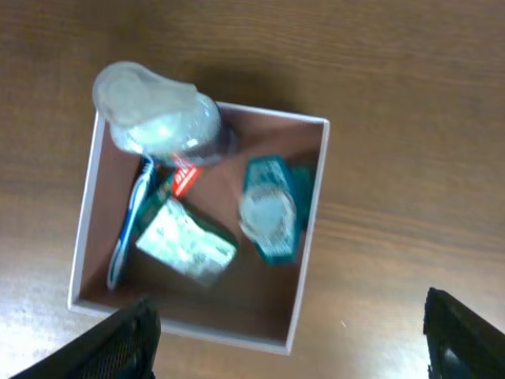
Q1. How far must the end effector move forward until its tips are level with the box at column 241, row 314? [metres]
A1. 0.192m

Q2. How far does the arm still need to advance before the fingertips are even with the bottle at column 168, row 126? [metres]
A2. 0.146m

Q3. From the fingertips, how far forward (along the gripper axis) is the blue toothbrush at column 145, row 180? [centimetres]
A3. 24.8cm

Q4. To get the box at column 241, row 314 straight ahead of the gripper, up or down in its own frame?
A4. down

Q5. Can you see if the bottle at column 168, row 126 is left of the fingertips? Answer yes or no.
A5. yes

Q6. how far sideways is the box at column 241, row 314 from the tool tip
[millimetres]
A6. left: 40mm

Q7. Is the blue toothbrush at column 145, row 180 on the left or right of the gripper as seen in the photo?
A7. left

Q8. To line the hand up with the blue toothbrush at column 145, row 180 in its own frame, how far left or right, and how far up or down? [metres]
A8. left: 0.138m, down: 0.066m

